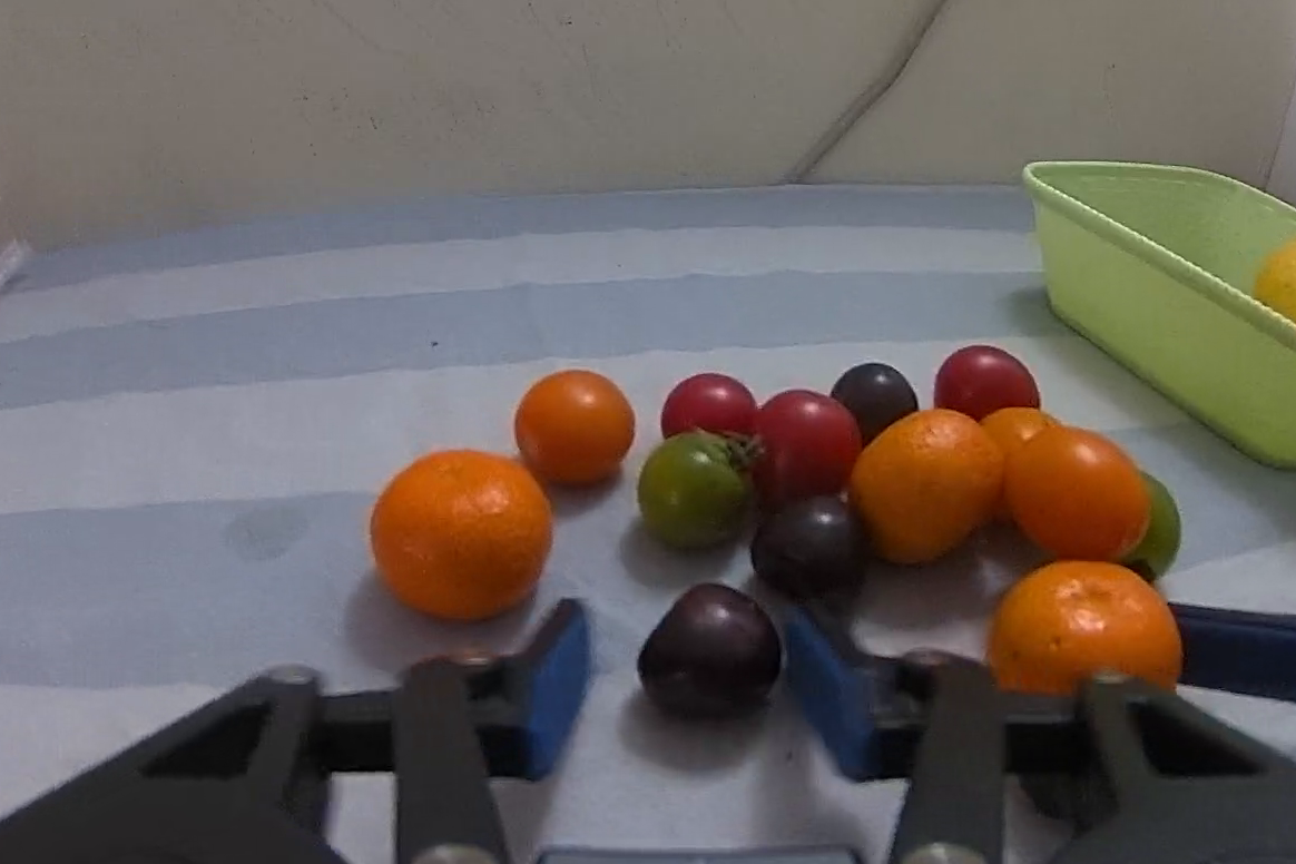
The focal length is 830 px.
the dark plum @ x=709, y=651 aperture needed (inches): 1.0
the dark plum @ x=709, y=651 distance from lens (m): 0.145
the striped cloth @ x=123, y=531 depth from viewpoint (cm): 17.7
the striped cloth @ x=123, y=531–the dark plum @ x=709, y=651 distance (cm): 15.5
